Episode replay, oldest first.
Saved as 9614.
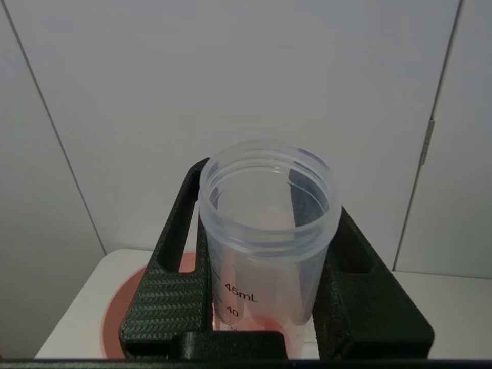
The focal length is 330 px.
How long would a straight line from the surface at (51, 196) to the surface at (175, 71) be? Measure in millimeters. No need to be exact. 259 millimetres.
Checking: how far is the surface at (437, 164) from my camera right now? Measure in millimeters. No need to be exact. 330 millimetres.
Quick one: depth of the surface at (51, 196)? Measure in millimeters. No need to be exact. 430 millimetres.
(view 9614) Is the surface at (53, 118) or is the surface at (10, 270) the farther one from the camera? The surface at (10, 270).
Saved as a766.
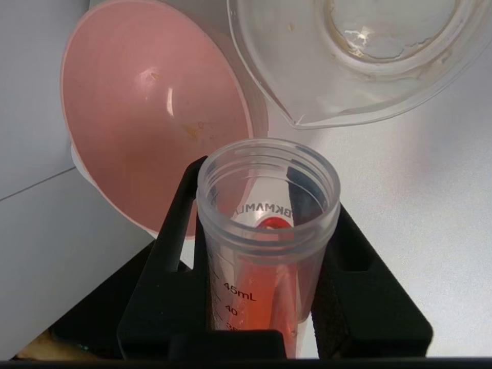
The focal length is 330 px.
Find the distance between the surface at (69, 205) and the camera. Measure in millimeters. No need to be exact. 426 millimetres.
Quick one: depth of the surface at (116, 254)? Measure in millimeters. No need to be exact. 673 millimetres.
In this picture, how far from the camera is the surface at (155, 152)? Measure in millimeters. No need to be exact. 270 millimetres.
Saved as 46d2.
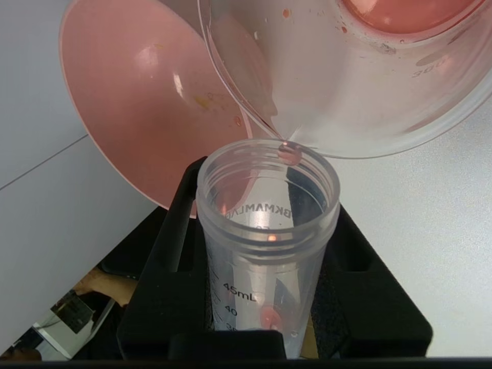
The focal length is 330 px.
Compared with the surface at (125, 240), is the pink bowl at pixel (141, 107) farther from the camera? No.
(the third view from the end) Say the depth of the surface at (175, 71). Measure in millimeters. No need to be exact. 314 millimetres.
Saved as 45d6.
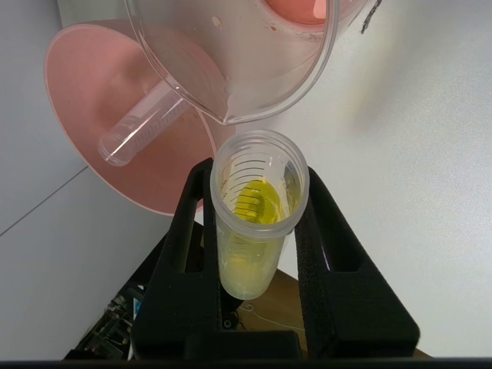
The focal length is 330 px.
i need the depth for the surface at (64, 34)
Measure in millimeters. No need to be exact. 187 millimetres.
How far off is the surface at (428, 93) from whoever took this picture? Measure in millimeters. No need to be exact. 201 millimetres.
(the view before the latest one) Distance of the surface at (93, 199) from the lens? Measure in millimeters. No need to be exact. 499 millimetres.
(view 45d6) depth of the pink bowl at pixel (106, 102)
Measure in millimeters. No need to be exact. 274 millimetres.
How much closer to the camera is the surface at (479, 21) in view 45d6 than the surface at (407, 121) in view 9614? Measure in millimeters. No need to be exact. 141 millimetres.
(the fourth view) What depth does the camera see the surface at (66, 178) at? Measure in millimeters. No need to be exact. 398 millimetres.
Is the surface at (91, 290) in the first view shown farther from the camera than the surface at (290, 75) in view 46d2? Yes.
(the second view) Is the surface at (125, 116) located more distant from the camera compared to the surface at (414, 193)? Yes.
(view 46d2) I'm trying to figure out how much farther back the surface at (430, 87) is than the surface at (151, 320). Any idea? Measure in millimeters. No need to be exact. 116 millimetres.
